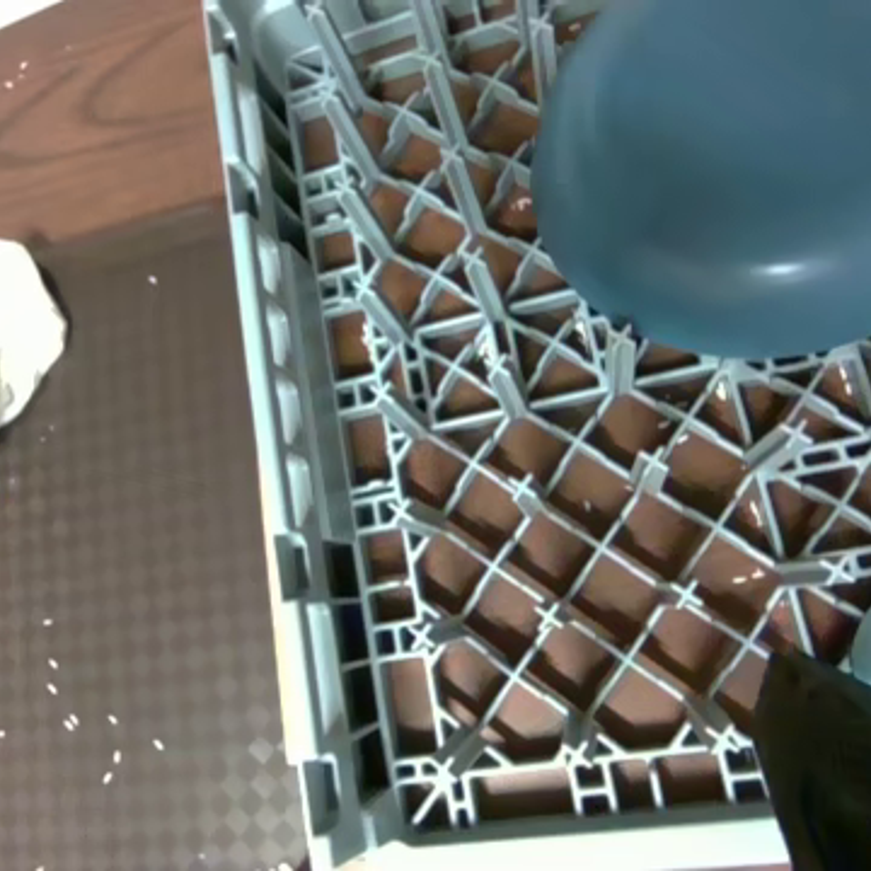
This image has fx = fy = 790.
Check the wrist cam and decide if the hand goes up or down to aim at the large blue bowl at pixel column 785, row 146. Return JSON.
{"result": "up"}
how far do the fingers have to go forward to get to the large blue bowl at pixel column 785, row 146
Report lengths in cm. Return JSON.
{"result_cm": 24.9}
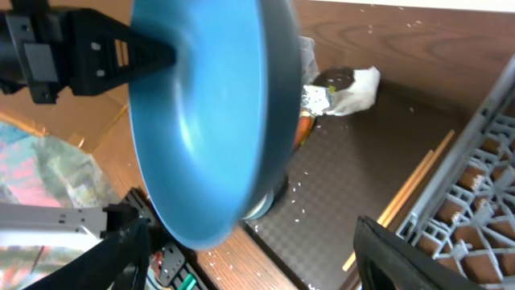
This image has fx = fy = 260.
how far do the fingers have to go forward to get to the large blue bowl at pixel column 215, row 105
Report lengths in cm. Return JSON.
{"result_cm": 13.8}
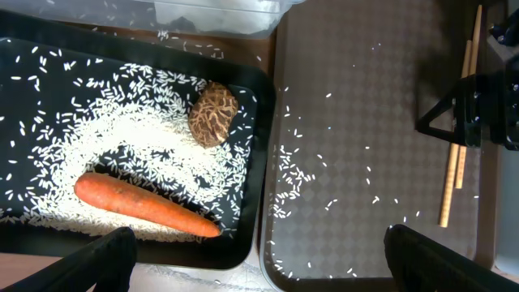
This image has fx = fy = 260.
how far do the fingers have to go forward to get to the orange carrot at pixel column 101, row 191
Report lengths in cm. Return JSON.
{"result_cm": 11.6}
